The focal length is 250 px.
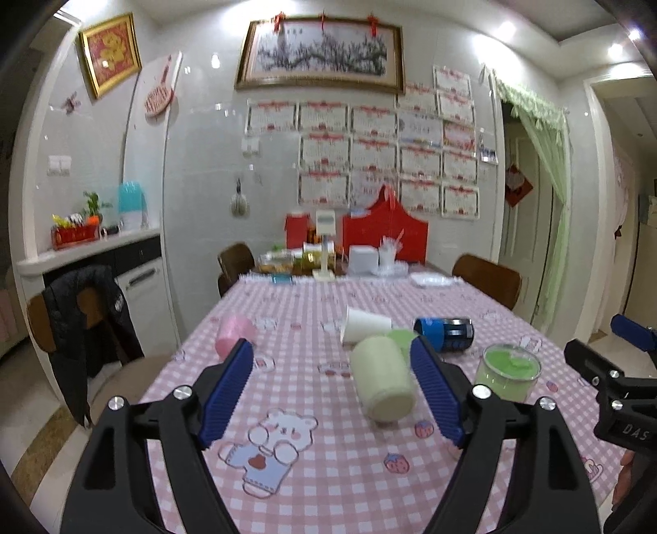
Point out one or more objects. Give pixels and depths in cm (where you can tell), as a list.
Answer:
- blue can [445,333]: 41.2 cm
- white paper cup [363,324]: 44.7 cm
- cream cup [384,384]: 27.0 cm
- pink cup [234,336]

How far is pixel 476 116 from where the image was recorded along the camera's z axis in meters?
1.19

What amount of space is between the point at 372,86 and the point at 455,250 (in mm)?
1095

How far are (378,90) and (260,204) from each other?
93.7cm

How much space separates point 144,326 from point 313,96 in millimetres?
1562

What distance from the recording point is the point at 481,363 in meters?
0.20

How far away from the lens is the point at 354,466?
0.21 m

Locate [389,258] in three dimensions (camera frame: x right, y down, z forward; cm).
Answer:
(23.5, -6.8, 98.9)

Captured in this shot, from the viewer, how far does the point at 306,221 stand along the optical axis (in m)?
1.19

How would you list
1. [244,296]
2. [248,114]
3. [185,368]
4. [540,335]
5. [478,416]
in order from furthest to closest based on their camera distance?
1. [248,114]
2. [244,296]
3. [540,335]
4. [185,368]
5. [478,416]

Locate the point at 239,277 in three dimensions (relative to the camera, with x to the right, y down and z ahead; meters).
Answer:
(-0.340, 0.010, 0.896)

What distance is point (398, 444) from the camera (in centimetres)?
24.3

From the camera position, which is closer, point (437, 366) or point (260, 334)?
point (437, 366)

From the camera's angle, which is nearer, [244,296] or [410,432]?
[410,432]

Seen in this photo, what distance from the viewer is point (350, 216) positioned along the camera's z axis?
115.0 centimetres

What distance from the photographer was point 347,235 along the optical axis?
1.18 meters

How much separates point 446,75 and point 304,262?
1490 millimetres

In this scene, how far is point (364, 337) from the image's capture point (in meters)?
0.45
